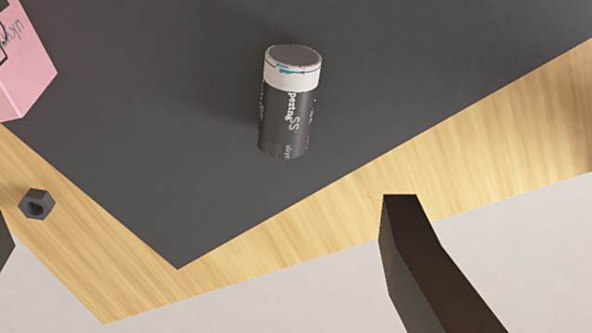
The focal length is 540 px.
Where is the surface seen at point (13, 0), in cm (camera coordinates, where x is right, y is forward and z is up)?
(-12.6, 24.2, 7.4)

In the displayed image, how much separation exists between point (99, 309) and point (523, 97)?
29.9 centimetres

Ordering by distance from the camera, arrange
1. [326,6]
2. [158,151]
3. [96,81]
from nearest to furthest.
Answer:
[326,6]
[96,81]
[158,151]

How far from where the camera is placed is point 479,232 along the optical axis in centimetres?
145.1

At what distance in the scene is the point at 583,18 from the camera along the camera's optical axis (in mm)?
255

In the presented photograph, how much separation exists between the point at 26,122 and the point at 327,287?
4.445 ft

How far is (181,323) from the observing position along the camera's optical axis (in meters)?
1.649

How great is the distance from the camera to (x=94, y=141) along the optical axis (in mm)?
291

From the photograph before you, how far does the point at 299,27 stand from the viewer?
256 mm

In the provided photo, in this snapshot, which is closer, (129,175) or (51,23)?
(51,23)

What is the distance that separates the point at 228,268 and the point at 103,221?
8.3 cm

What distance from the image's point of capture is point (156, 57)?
26.4cm

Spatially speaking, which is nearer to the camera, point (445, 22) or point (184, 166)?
point (445, 22)

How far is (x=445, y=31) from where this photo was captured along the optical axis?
258 mm

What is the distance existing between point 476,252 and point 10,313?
136.7 centimetres

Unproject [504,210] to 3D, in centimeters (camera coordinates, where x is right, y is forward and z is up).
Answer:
(54.2, 140.7, -11.4)

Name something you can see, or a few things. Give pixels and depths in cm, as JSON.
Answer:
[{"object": "nut", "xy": [35, 209], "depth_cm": 31.4}, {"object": "battery", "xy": [288, 100], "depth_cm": 24.9}]

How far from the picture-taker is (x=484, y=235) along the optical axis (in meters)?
1.457
